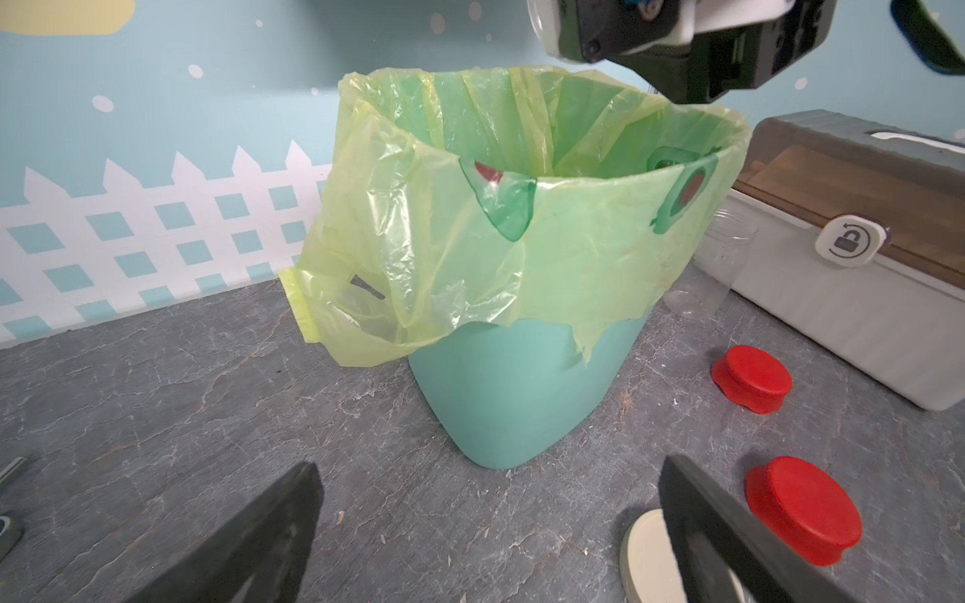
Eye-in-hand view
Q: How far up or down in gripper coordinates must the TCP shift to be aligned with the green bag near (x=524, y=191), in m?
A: 0.064 metres up.
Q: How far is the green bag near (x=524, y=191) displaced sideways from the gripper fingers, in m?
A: 0.013 metres right.
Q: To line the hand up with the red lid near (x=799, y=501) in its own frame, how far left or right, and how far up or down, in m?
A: 0.251 metres right, 0.174 metres down.
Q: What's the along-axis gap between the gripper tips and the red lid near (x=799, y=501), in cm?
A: 10.8 centimetres.
